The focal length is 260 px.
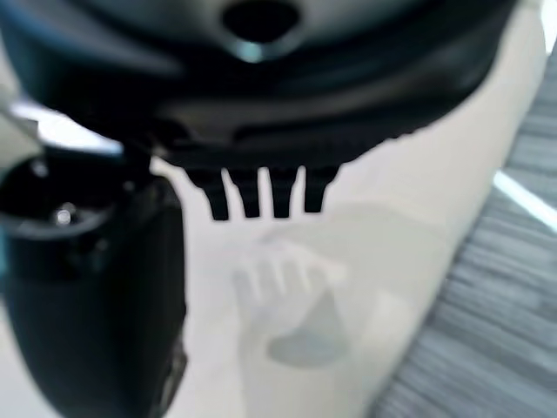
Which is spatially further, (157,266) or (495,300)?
(495,300)

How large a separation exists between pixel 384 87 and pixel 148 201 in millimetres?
60

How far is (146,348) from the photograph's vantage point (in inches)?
2.88

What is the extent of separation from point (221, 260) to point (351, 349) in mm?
129

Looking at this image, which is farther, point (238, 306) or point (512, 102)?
point (512, 102)

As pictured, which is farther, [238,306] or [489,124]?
[489,124]

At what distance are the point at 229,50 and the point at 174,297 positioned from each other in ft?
0.223

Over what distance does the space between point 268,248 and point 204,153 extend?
0.172 meters

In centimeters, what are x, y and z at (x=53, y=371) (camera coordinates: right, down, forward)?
(-5.5, 3.8, 6.4)

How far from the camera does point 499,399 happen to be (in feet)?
1.245

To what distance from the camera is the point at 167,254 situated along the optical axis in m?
0.074

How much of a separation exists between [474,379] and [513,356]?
0.070m

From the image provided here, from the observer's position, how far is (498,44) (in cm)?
7.3

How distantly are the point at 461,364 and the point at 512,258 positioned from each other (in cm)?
21.2

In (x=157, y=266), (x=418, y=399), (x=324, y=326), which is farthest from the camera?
(x=418, y=399)

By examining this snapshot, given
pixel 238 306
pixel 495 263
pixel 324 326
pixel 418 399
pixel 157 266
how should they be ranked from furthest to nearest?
1. pixel 495 263
2. pixel 418 399
3. pixel 238 306
4. pixel 324 326
5. pixel 157 266

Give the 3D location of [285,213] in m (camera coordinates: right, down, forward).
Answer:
(0.004, -0.002, 0.139)

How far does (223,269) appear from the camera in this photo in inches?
9.26

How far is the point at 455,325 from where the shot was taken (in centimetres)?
44.0

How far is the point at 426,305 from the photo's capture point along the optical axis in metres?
0.210

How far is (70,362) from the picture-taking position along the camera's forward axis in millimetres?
64

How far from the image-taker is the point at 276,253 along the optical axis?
22.8 cm

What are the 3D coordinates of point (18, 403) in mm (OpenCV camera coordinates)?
(-220, 158, 216)
